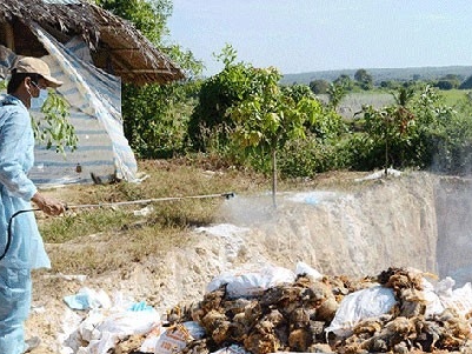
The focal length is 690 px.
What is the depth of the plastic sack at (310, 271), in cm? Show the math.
Edge pixels: (294, 268), (323, 276)
Physical size ≈ 25.4 cm
Apparent size = √((323 - 294)² + (276 - 268)²) = 30 px
Distance from the camera = focal length × physical size / apparent size = 690 × 25.4 / 30 = 584.2 cm
